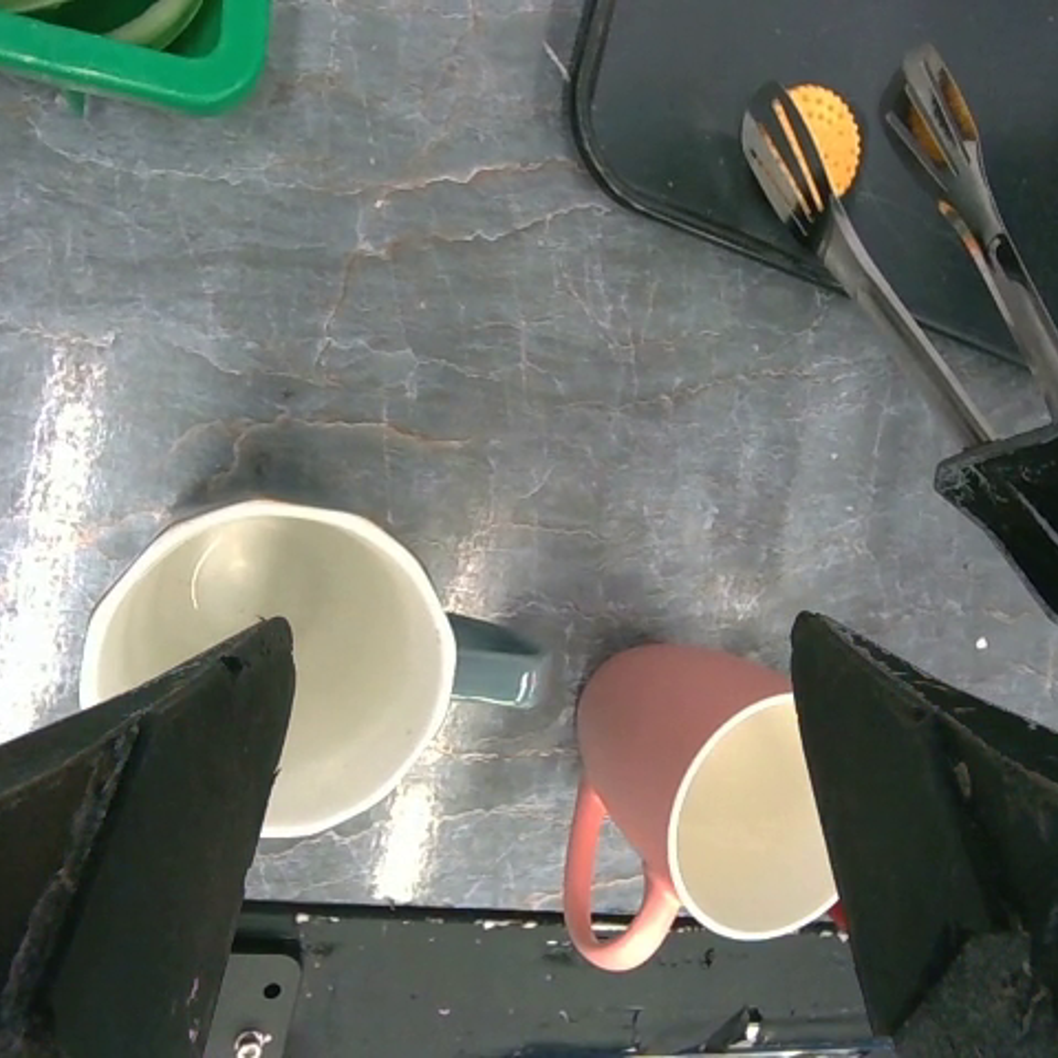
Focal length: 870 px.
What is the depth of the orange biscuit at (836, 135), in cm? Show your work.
Real span: about 4.1 cm
Endpoints: (813, 85), (856, 177)
Span in pixels = sqrt((856 - 813)^2 + (177 - 85)^2) = 102 px
Depth = focal length * real span / span in pixels = 870 * 4.1 / 102 = 35.0 cm
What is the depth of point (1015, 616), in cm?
43.9
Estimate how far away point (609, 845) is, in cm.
37.1
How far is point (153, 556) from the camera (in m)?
0.188
